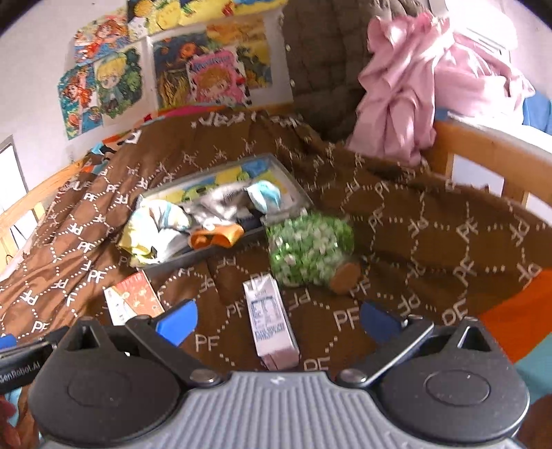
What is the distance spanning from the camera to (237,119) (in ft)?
2.298

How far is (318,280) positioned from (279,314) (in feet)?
0.285

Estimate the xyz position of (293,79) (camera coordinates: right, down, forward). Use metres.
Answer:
(0.052, -0.557, 0.768)

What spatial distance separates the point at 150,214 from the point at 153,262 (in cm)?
9.7

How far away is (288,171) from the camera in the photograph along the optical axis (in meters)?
0.607

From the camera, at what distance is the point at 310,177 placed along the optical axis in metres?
0.577

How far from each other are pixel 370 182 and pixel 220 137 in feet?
1.474

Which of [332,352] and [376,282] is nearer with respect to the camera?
[332,352]

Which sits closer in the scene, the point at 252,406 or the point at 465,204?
the point at 252,406

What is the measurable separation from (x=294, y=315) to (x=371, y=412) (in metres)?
0.279

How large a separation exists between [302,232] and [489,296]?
0.265m

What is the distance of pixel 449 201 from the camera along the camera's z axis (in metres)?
0.289

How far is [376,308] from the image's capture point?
111 millimetres

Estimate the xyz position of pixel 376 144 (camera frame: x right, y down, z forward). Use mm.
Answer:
(193, -189, 459)

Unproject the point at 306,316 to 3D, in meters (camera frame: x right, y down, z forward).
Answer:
(0.034, 0.096, 0.308)

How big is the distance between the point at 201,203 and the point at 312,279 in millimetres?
249

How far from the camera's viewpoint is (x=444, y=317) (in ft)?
0.689

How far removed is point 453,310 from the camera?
0.668ft

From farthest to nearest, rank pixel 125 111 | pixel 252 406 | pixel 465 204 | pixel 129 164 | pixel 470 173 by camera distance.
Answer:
pixel 125 111 → pixel 129 164 → pixel 470 173 → pixel 465 204 → pixel 252 406

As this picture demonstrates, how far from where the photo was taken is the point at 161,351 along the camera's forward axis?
2.59 inches

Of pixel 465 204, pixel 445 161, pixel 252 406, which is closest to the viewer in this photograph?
pixel 252 406

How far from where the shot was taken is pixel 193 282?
0.395 metres

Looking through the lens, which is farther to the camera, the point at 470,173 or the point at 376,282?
the point at 470,173
